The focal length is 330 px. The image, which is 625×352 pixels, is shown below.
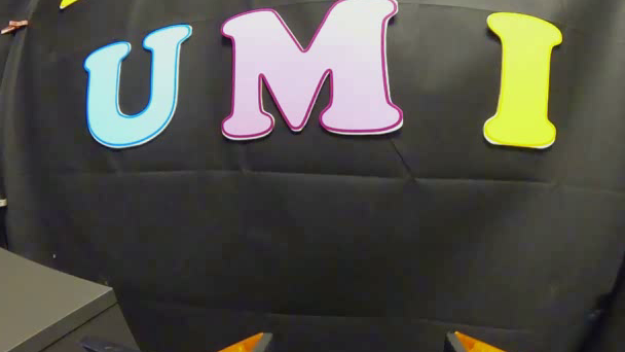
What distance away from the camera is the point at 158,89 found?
2.155 feet

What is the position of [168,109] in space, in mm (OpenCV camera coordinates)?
(-315, -168, 655)

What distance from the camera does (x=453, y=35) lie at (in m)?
0.514

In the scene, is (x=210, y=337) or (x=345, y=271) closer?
(x=345, y=271)

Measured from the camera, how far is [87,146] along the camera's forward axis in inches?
28.34

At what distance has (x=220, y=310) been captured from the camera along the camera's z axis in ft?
2.216

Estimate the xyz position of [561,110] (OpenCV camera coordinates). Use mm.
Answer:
(456, -158, 481)

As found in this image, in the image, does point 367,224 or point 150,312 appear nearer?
point 367,224

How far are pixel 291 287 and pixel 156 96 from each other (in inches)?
21.79

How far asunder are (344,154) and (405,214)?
0.162 metres

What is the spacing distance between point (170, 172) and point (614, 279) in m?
1.031

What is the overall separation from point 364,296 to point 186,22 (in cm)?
77.7

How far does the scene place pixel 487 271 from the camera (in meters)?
0.540

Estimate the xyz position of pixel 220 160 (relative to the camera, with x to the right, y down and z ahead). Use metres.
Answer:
(-0.182, -0.038, 0.638)

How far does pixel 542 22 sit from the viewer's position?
1.521ft

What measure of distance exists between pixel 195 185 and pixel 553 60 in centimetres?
76.9

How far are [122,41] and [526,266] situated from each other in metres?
1.100

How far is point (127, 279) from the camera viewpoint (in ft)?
2.397

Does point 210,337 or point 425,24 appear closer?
point 425,24

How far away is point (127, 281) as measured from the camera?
731 mm

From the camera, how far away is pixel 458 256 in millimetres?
551
